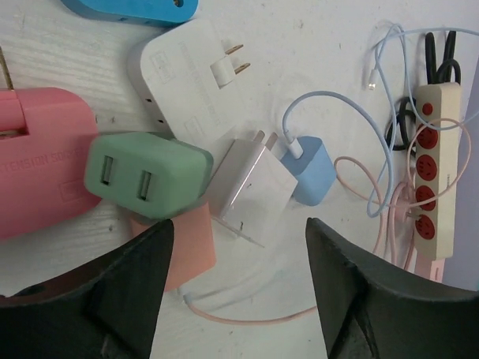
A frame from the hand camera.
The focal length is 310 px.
Relative to where the hand is now, is the pale green USB plug left or right?
Left
how much to nudge the hand left or right for the pink adapter located at (48, 125)
(in cm)
7.6 cm to the left
How far in front of the end effector tip, along its axis, is the pink adapter located at (48, 125)? (in cm)
1.6 cm
